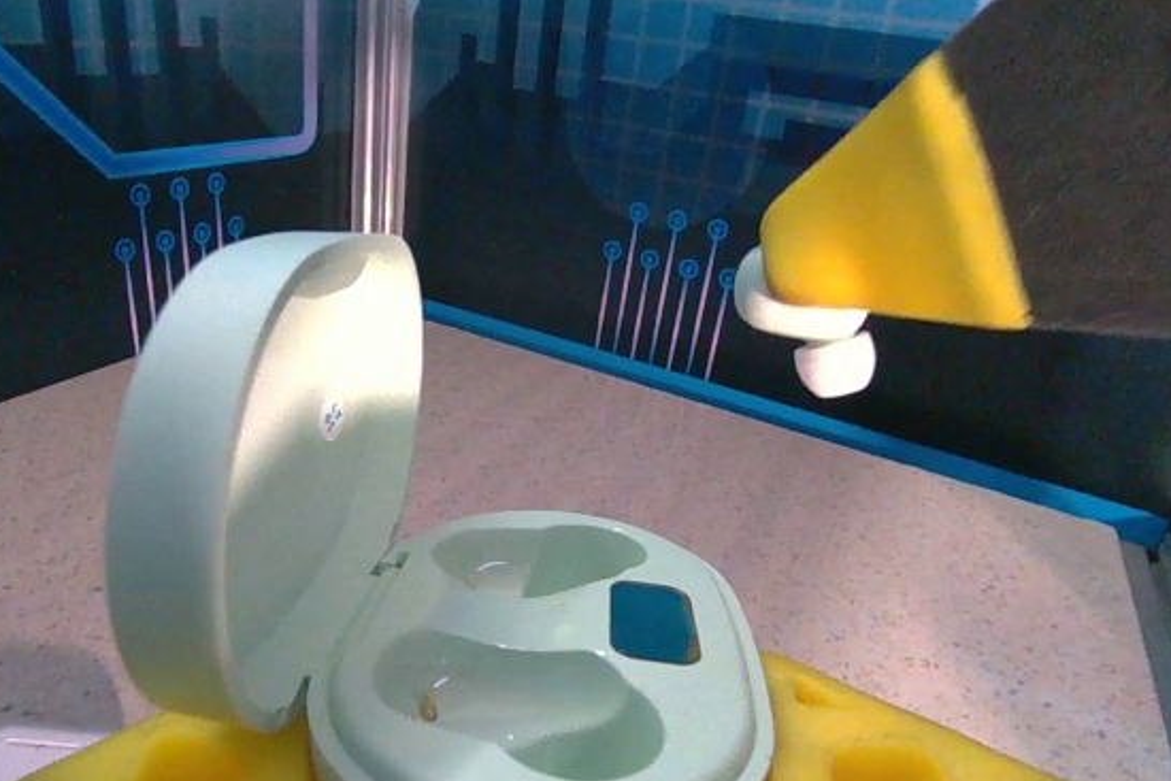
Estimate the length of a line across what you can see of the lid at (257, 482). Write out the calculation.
True size ≈ 3.8 cm
Opposite edges: (218, 720), (300, 233)
Size in the image = √((300 - 218)² + (720 - 233)²) = 494 px
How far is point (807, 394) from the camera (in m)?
0.714
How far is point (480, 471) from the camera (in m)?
0.554
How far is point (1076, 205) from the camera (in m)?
0.092
